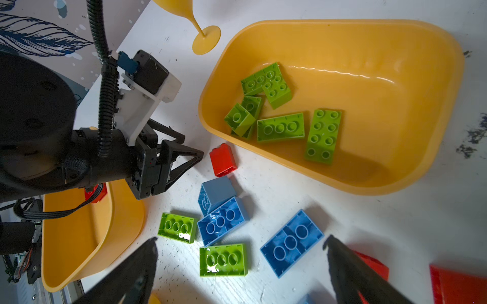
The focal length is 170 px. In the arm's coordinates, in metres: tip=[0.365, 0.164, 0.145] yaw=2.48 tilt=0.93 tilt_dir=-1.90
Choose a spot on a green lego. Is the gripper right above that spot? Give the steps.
Green lego: at (222, 260)
Where the gripper would land: (281, 236)
Offset right in the picture ≈ -0.081 m
Offset up in the picture ≈ -0.028 m
Picture right, in the arm's axes = (cos(yaw), sin(yaw)) = (cos(2.48), sin(2.48)) = (-0.789, 0.614)
Picture up, in the arm's axes = (-sin(yaw), cos(yaw)) = (-0.614, -0.789)
Move = offset right · picture right + offset up · picture up = -0.081 · (-0.789, 0.614) + (-0.028) · (-0.614, -0.789) = (0.081, -0.028) m
New position = tip + move = (0.365, 0.164) + (0.081, -0.028) = (0.446, 0.136) m
Distance to move = √(0.081² + (-0.028)²) = 0.086 m
Lined up (within 0.02 m)? 0.086 ≥ 0.02, so no
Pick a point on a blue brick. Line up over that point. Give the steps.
Blue brick: at (300, 234)
Where the gripper would land: (281, 236)
Offset right in the picture ≈ 0.020 m
Offset up in the picture ≈ 0.002 m
Picture right, in the arm's axes = (cos(yaw), sin(yaw)) = (cos(2.48), sin(2.48)) = (-0.789, 0.614)
Picture up, in the arm's axes = (-sin(yaw), cos(yaw)) = (-0.614, -0.789)
Move = offset right · picture right + offset up · picture up = 0.020 · (-0.789, 0.614) + 0.002 · (-0.614, -0.789) = (-0.017, 0.011) m
New position = tip + move = (0.365, 0.164) + (-0.017, 0.011) = (0.348, 0.175) m
Distance to move = √((-0.017)² + 0.011²) = 0.02025 m
Lined up before the move (within 0.02 m)? 0.02025 ≥ 0.02, so no
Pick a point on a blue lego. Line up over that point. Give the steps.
Blue lego: at (217, 191)
Where the gripper would land: (281, 236)
Offset right in the picture ≈ -0.078 m
Offset up in the picture ≈ 0.050 m
Picture right, in the arm's axes = (cos(yaw), sin(yaw)) = (cos(2.48), sin(2.48)) = (-0.789, 0.614)
Picture up, in the arm's axes = (-sin(yaw), cos(yaw)) = (-0.614, -0.789)
Move = offset right · picture right + offset up · picture up = -0.078 · (-0.789, 0.614) + 0.050 · (-0.614, -0.789) = (0.031, -0.087) m
New position = tip + move = (0.365, 0.164) + (0.031, -0.087) = (0.396, 0.077) m
Distance to move = √(0.031² + (-0.087)²) = 0.092 m
Lined up before the move (within 0.02 m)? 0.092 ≥ 0.02, so no
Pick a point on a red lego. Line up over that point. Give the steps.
Red lego: at (224, 164)
Where the gripper would land: (281, 236)
Offset right in the picture ≈ -0.076 m
Offset up in the picture ≈ 0.089 m
Picture right, in the arm's axes = (cos(yaw), sin(yaw)) = (cos(2.48), sin(2.48)) = (-0.789, 0.614)
Picture up, in the arm's axes = (-sin(yaw), cos(yaw)) = (-0.614, -0.789)
Move = offset right · picture right + offset up · picture up = -0.076 · (-0.789, 0.614) + 0.089 · (-0.614, -0.789) = (0.005, -0.117) m
New position = tip + move = (0.365, 0.164) + (0.005, -0.117) = (0.370, 0.047) m
Distance to move = √(0.005² + (-0.117)²) = 0.117 m
Lined up before the move (within 0.02 m)? 0.117 ≥ 0.02, so no
